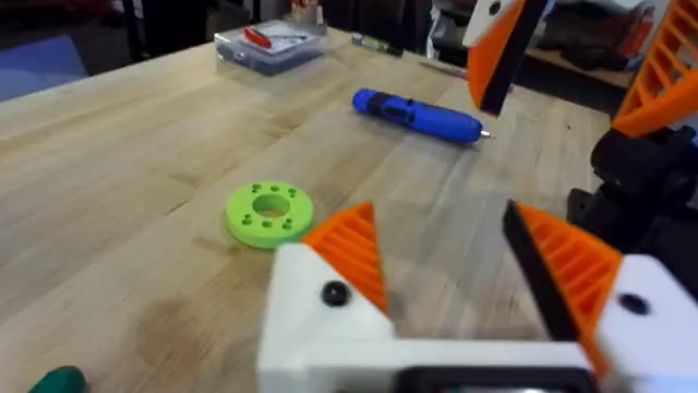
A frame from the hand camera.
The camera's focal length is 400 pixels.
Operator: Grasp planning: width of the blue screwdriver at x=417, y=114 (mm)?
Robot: 44
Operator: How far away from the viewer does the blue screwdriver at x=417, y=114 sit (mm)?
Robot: 604
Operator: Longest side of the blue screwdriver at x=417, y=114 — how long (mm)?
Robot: 229
